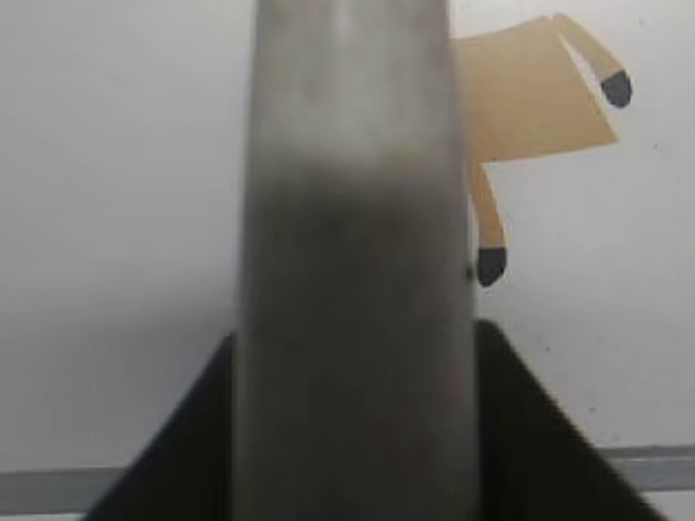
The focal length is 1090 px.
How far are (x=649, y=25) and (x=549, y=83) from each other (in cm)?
2.0

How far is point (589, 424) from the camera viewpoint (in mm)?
203

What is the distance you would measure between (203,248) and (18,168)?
0.124 feet

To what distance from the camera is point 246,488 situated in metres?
0.086

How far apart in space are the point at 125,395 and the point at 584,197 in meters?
0.093

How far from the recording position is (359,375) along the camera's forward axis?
0.081m

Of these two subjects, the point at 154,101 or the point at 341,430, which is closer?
the point at 341,430

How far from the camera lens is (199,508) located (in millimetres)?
85

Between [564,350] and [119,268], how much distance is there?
0.084 metres

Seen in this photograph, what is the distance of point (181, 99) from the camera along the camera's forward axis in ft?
0.659

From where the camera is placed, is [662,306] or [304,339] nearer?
[304,339]

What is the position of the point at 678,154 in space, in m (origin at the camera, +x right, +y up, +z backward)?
(0.059, 0.019, -0.194)

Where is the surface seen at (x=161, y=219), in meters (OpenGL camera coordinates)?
(-0.035, 0.008, -0.204)

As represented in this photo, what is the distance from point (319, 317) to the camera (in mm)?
81

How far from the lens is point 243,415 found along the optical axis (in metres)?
0.087

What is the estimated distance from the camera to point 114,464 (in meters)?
0.212

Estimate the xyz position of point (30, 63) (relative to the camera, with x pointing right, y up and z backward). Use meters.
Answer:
(-0.059, 0.037, -0.203)

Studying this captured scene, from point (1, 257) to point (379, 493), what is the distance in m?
0.144

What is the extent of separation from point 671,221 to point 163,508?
0.443 ft

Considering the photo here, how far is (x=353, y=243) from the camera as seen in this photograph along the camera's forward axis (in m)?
0.080

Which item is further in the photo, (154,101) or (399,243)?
(154,101)
